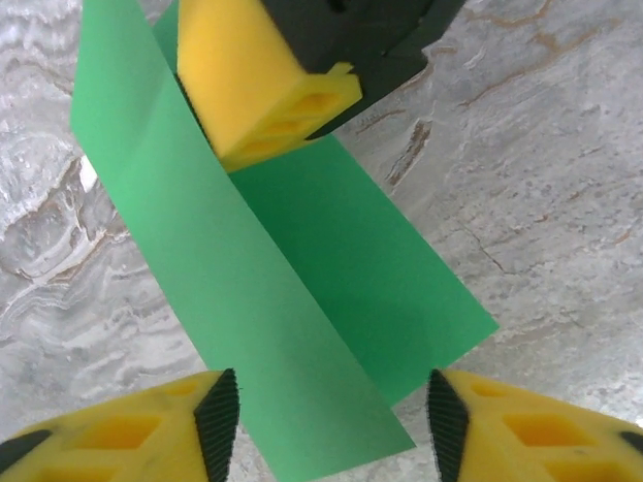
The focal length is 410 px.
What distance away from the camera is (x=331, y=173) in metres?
0.146

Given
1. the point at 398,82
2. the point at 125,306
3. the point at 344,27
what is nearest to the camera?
the point at 344,27

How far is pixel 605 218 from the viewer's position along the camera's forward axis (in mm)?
114

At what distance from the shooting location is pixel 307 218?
148mm

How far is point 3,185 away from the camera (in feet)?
0.710

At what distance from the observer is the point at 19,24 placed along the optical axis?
0.221 meters

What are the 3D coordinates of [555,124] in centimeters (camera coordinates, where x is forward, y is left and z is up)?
(12.0, -7.1, 3.5)

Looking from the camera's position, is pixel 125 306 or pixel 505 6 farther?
pixel 125 306

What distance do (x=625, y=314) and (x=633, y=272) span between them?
0.012 m

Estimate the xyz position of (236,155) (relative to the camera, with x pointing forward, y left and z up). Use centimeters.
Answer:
(9.3, 1.9, 2.0)

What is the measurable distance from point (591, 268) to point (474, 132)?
5.4 cm

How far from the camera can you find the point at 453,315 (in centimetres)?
12.7

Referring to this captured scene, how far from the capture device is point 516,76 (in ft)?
0.412

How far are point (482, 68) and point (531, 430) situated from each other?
10.9cm

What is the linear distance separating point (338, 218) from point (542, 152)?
68 mm

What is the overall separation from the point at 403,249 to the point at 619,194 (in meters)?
0.064

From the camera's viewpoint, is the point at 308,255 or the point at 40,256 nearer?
the point at 308,255

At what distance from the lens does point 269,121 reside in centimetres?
7.8

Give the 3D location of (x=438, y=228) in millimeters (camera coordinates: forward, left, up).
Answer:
(131, -38, 4)

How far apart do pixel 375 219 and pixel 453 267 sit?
30 millimetres

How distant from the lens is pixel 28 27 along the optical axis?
0.717 feet

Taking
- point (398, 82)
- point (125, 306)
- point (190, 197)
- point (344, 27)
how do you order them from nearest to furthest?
point (344, 27) < point (398, 82) < point (190, 197) < point (125, 306)

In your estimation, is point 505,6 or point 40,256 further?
point 40,256
